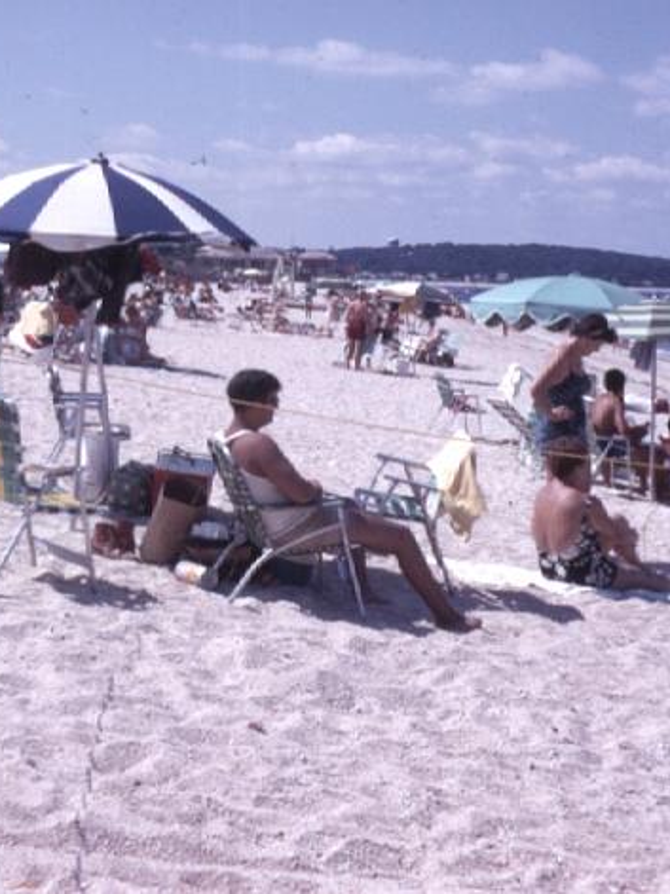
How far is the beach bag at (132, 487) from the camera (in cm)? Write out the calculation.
Opposite edges: (131, 459), (131, 521)
Actual size: about 35.3 cm
Apparent size = 521 - 459 = 62 px
Focal length: about 1160 px
Distance from the camera = focal length * actual size / apparent size = 1160 * 35.3 / 62 = 660.5 cm
